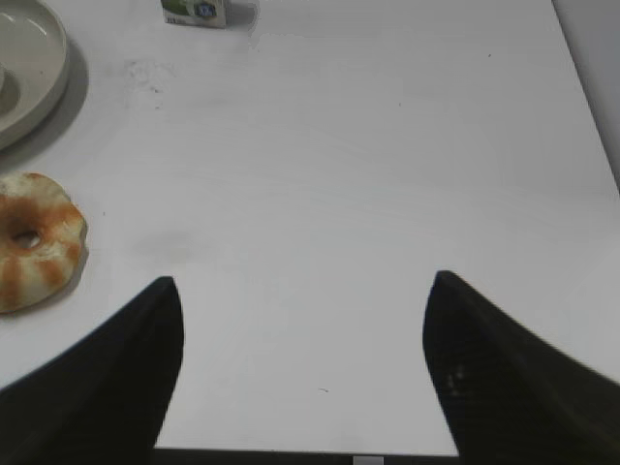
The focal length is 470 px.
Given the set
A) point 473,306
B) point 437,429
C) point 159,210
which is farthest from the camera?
point 159,210

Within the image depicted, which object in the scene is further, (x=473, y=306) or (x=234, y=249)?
(x=234, y=249)

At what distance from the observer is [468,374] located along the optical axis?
96 millimetres

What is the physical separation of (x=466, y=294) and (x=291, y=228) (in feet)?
0.98

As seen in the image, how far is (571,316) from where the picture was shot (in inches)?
13.77

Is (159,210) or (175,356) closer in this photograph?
(175,356)

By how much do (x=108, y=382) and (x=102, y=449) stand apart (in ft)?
0.03

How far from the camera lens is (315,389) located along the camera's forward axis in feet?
1.07

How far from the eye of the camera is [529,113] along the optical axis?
0.46m

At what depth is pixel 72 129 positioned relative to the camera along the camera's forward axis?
1.512 ft

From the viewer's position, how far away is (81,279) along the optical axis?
0.38m

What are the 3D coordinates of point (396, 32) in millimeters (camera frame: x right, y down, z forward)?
(94, -204, 534)

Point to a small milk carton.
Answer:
[196, 13]

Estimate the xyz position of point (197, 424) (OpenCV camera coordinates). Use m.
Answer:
(-0.076, 0.139, 0.317)

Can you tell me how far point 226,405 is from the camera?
1.060 ft

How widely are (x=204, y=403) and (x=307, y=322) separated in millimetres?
89

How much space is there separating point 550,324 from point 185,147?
1.118 feet

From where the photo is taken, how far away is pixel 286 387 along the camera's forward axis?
32.8cm
